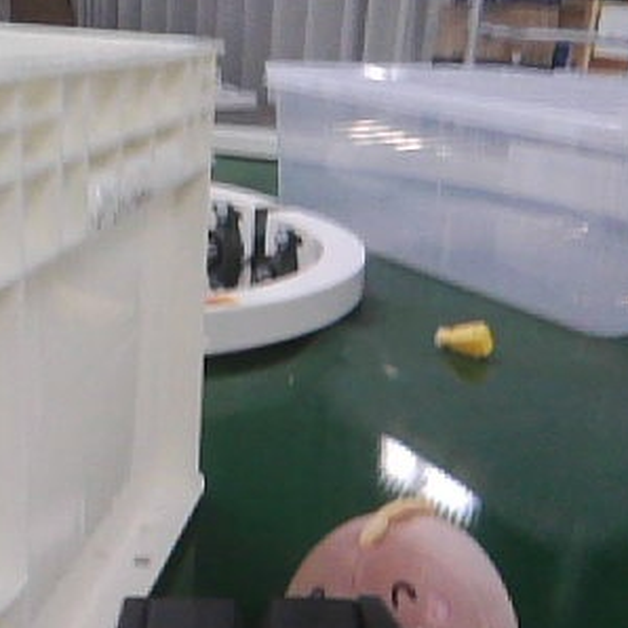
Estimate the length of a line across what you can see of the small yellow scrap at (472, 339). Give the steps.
Real size ≈ 4.6 cm
Edge pixels: (435, 339), (494, 339)
Size in pixels = 494 - 435 = 59 px
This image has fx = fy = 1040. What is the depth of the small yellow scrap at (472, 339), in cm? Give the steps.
Depth = focal length × real size / size in pixels = 1040 × 4.6 / 59 = 81.1 cm
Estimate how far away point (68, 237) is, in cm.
30.6
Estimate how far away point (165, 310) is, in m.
0.490
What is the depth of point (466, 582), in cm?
35.0
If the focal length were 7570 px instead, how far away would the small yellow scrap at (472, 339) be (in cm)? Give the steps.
Depth = focal length × real size / size in pixels = 7570 × 4.6 / 59 = 590.2 cm
